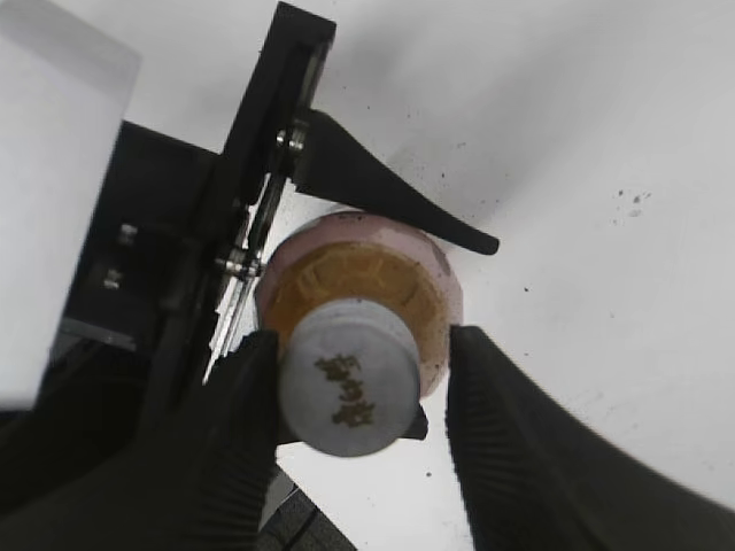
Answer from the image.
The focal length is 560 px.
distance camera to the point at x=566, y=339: 12.8 inches
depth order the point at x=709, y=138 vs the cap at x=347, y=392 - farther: the point at x=709, y=138
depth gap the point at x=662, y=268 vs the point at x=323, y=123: 6.0 inches
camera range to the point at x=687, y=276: 12.4 inches
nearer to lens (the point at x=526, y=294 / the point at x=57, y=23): the point at x=57, y=23
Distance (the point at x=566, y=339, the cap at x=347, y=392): 9.6 inches
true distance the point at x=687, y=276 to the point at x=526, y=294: 3.5 inches
